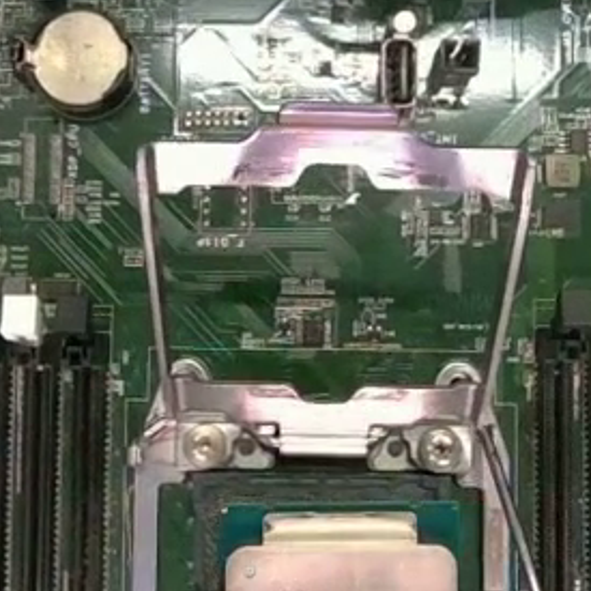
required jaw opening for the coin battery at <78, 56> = 2.2 cm
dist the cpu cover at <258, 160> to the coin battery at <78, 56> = 6.4 cm
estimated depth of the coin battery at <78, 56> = 17.5 cm
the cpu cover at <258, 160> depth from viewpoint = 13.1 cm
